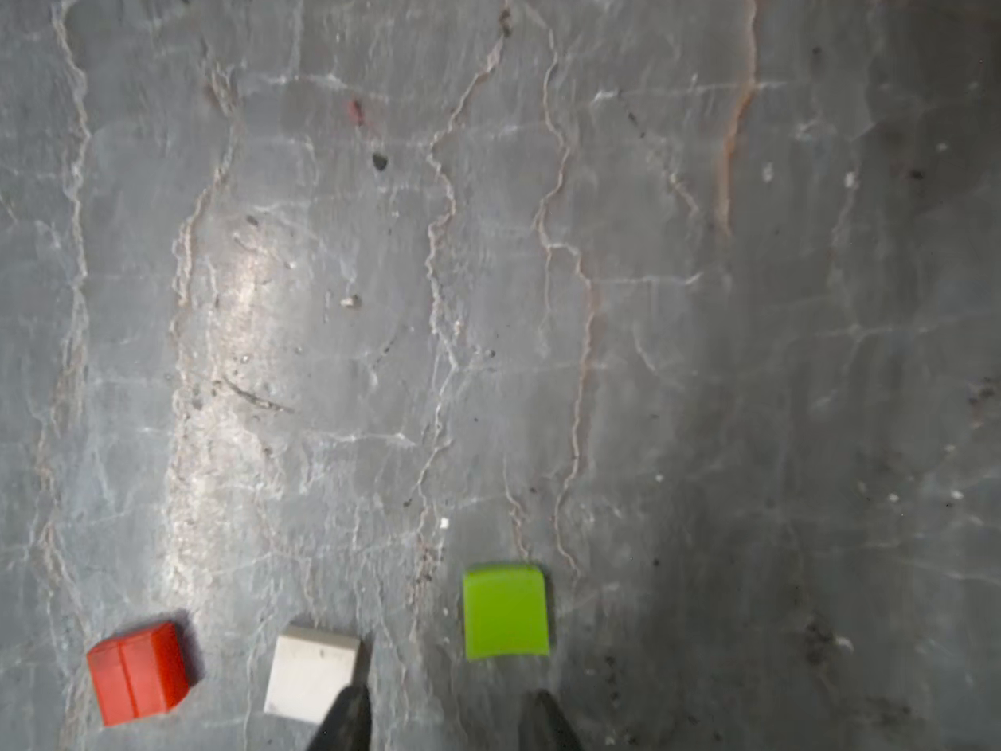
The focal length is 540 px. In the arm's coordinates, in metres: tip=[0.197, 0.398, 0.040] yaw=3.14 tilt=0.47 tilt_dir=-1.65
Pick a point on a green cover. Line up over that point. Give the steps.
Green cover: at (506, 611)
Where the gripper would land: (454, 644)
Gap right in the picture ~ 0.011 m
Gap up in the picture ~ 0.009 m
Picture right, in the arm's axes = (cos(yaw), sin(yaw)) = (cos(3.14), sin(3.14)) = (-1.000, 0.002)
Picture up, in the arm's axes = (-sin(yaw), cos(yaw)) = (-0.002, -1.000)
Move = gap right * picture right + gap up * picture up = 0.011 * (-1.000, 0.002) + 0.009 * (-0.002, -1.000) = (-0.011, -0.009) m
New position = tip + move = (0.197, 0.398) + (-0.011, -0.009) = (0.186, 0.389) m
Distance to move = sqrt((-0.011)**2 + (-0.009)**2) = 0.014 m
Lined up before moving (within 0.02 m)? 0.014 < 0.02, so yes
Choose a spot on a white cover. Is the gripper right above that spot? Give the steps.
White cover: at (313, 670)
Where the gripper would land: (454, 644)
Gap right in the picture ~ -0.031 m
Gap up in the picture ~ -0.003 m
Picture right, in the arm's axes = (cos(yaw), sin(yaw)) = (cos(3.14), sin(3.14)) = (-1.000, 0.002)
Picture up, in the arm's axes = (-sin(yaw), cos(yaw)) = (-0.002, -1.000)
Move = gap right * picture right + gap up * picture up = -0.031 * (-1.000, 0.002) + (-0.003) * (-0.002, -1.000) = (0.031, 0.003) m
New position = tip + move = (0.197, 0.398) + (0.031, 0.003) = (0.228, 0.401) m
Distance to move = sqrt(0.031**2 + 0.003**2) = 0.031 m
Lined up (within 0.02 m)? 0.031 >= 0.02, so no
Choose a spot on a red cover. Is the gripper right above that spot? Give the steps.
Red cover: at (137, 673)
Where the gripper would land: (454, 644)
Gap right in the picture ~ -0.069 m
Gap up in the picture ~ -0.004 m
Picture right, in the arm's axes = (cos(yaw), sin(yaw)) = (cos(3.14), sin(3.14)) = (-1.000, 0.002)
Picture up, in the arm's axes = (-sin(yaw), cos(yaw)) = (-0.002, -1.000)
Move = gap right * picture right + gap up * picture up = -0.069 * (-1.000, 0.002) + (-0.004) * (-0.002, -1.000) = (0.069, 0.004) m
New position = tip + move = (0.197, 0.398) + (0.069, 0.004) = (0.266, 0.402) m
Distance to move = sqrt(0.069**2 + 0.004**2) = 0.069 m
Lined up (within 0.02 m)? 0.069 >= 0.02, so no
